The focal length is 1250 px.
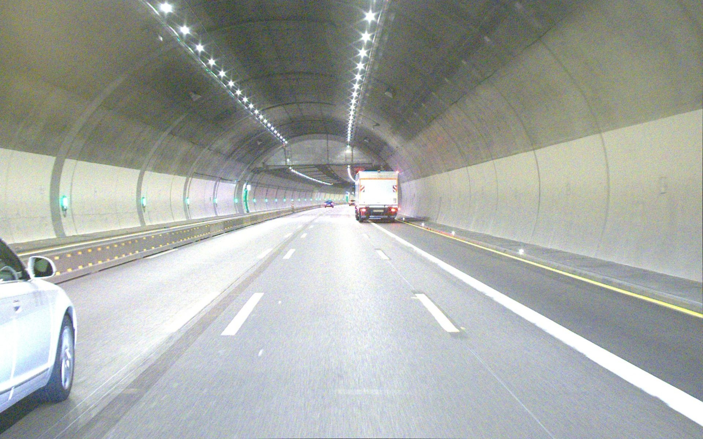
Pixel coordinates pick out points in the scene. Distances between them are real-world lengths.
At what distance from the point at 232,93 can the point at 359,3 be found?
1070 inches

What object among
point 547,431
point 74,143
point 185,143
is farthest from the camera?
point 185,143

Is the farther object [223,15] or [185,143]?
[185,143]

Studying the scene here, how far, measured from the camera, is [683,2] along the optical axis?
66.0ft

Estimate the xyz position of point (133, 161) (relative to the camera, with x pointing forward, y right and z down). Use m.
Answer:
(59.52, -10.25, -2.51)

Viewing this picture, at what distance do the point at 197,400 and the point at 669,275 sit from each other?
16.0m

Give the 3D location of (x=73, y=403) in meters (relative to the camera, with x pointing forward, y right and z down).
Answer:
(9.34, -2.06, 1.40)

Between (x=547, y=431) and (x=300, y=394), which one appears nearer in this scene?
(x=547, y=431)

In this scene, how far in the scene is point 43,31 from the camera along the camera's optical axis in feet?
108

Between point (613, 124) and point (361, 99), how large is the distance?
49108mm

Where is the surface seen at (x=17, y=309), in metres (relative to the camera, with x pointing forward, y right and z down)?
(7.85, -2.08, 0.59)

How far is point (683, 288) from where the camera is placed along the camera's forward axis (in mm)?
20877

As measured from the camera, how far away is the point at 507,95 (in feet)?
133

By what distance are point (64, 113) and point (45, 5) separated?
11248 mm

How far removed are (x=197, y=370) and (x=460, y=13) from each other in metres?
25.0

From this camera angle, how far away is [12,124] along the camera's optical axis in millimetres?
36966

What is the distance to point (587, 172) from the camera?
3344 centimetres

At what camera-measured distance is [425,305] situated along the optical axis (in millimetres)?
18374

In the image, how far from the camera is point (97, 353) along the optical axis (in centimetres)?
1244

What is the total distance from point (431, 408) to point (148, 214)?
5699 centimetres

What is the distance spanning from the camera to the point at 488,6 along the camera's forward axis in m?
31.5

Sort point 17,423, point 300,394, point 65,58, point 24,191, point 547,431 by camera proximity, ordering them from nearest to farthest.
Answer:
point 17,423 < point 547,431 < point 300,394 < point 65,58 < point 24,191
